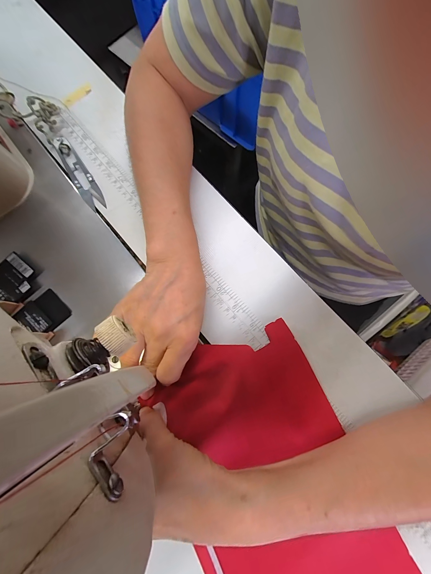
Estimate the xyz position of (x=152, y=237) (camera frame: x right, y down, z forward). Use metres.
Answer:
(-0.058, -0.045, 0.219)

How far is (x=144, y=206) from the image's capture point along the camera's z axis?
22.6cm

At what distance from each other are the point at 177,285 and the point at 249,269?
0.093 meters

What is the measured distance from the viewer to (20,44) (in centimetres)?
37.0

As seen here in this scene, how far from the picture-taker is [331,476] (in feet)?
0.522

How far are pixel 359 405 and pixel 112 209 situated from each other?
0.330 metres

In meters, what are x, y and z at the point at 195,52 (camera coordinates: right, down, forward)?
(-0.018, -0.204, 0.209)

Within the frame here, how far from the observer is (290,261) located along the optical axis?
1.263 ft

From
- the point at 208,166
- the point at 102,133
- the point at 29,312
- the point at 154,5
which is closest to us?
the point at 29,312

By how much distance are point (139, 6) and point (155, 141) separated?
488 millimetres

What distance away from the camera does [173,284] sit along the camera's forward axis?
7.95 inches

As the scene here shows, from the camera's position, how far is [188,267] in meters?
0.214

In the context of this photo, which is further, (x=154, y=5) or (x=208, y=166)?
(x=208, y=166)

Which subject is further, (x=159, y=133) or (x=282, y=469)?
(x=159, y=133)

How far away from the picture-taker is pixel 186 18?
197 millimetres

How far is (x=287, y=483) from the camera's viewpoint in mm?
157

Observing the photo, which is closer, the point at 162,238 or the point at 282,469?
the point at 282,469

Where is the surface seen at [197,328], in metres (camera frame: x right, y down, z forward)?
(-0.014, 0.033, 0.191)

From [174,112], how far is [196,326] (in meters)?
0.207

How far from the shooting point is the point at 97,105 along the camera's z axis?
1.014 feet

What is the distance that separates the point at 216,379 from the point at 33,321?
0.192m

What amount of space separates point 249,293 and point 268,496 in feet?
0.537

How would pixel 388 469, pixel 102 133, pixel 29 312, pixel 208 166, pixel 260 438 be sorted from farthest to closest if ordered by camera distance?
1. pixel 208 166
2. pixel 102 133
3. pixel 29 312
4. pixel 260 438
5. pixel 388 469
